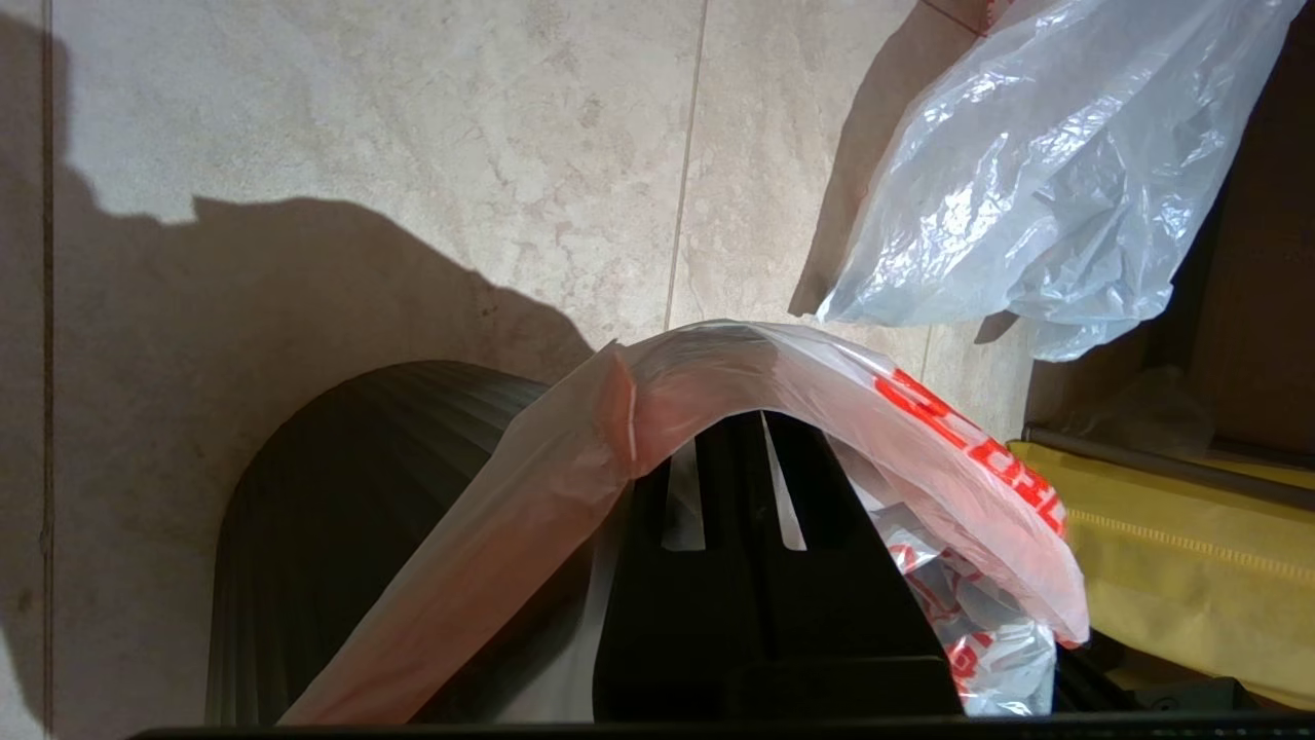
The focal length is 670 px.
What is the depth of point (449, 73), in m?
0.332
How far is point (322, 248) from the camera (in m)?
0.314
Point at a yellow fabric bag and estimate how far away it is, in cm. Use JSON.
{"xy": [1194, 553], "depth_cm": 59.0}
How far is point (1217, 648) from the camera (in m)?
0.593
